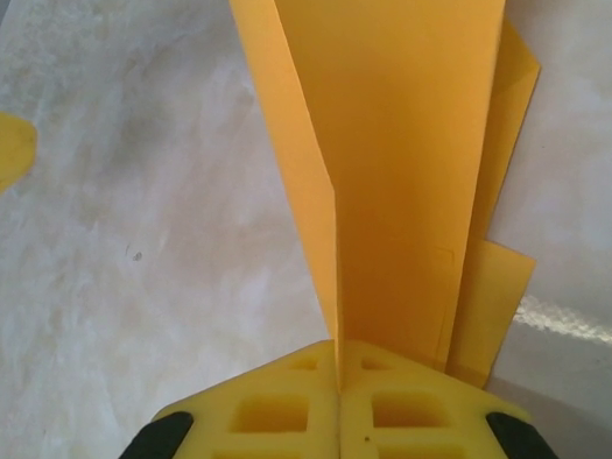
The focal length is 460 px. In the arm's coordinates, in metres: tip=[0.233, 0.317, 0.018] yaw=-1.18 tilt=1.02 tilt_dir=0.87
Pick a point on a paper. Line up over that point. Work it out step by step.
Paper: at (367, 7)
Where the gripper would land: (370, 364)
Gap right in the image ≈ 0.015 m
Gap up in the image ≈ 0.078 m
Image right, in the arm's axes = (cos(yaw), sin(yaw)) = (cos(-1.18), sin(-1.18)) = (0.381, -0.925)
Image up, in the arm's axes = (-sin(yaw), cos(yaw)) = (0.925, 0.381)
Move = gap right × image right + gap up × image up = 0.015 × (0.381, -0.925) + 0.078 × (0.925, 0.381) = (0.078, 0.016) m
Target = tip + move = (0.233, 0.317) + (0.078, 0.016) = (0.311, 0.333) m
Distance to move = √(0.078² + 0.016²) = 0.080 m
Lined up before moving (within 0.02 m)? 0.080 ≥ 0.02, so no
